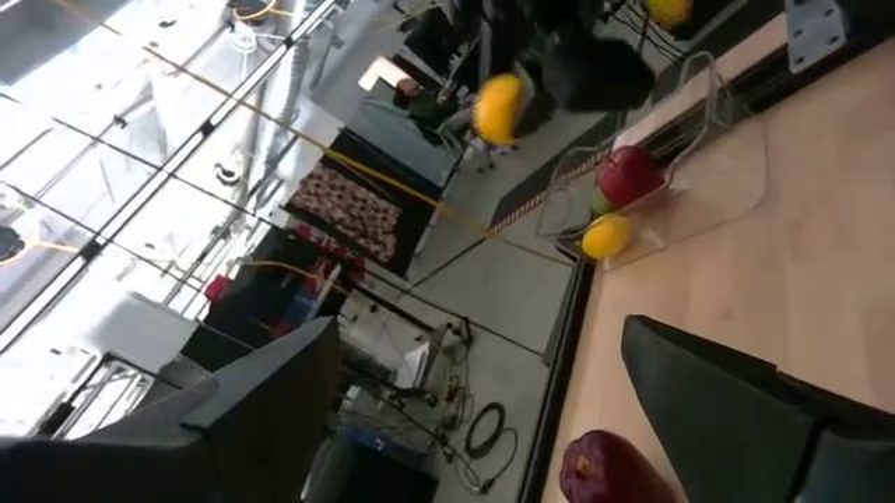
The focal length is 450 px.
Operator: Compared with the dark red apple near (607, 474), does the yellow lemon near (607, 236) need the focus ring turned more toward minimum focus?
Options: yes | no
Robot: no
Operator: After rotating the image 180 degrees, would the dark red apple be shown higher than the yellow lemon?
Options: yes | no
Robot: yes
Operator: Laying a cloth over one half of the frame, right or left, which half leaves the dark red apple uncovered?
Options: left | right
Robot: left
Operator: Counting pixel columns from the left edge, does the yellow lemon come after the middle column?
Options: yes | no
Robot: yes
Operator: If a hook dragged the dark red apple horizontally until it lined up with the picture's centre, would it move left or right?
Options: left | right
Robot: left
